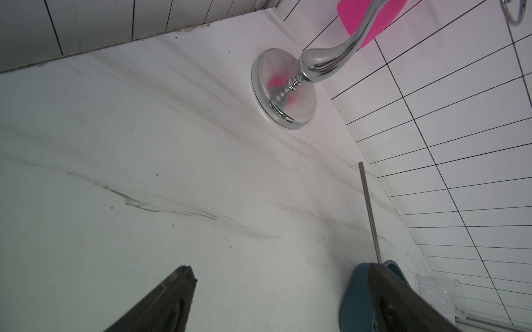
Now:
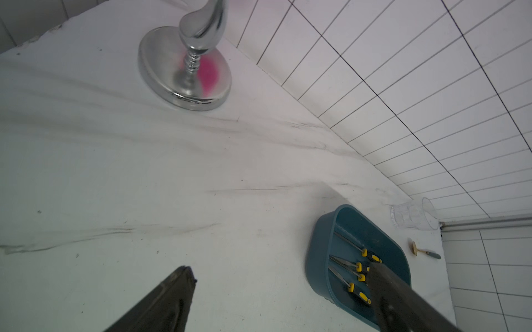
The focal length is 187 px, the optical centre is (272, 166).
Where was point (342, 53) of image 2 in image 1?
[416, 117]
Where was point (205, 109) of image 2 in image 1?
[289, 127]
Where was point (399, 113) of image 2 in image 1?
[451, 188]
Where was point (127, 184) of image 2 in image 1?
[222, 174]
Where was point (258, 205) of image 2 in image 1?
[312, 232]
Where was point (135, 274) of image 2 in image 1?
[210, 262]
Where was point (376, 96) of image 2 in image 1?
[434, 165]
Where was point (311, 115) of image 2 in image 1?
[364, 161]
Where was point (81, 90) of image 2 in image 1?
[209, 80]
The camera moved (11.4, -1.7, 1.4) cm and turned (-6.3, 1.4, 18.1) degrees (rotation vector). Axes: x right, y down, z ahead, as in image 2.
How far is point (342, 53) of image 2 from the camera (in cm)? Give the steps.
Match in image 1: (416, 117)
Lens distortion: small, but non-square pixels can throw off triangulation
Estimated depth ≈ 40.3 cm
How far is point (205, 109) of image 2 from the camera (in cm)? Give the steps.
Match in image 1: (289, 127)
Lens distortion: small
With the camera's turn undone = (289, 127) rotated by (6.3, -1.4, -18.1) degrees = (268, 103)
Disparity in x = 268 - 205 = 63 px
Pixels from centre = 268 - 272 = -4 px
Depth = (focal length * move right - pixels from centre * move ahead) / disparity = (187 * 11.4 - (-4) * 1.4) / 63 = (2131.8 - (-5.6)) / 63 = 2137.4 / 63 = 33.9 cm
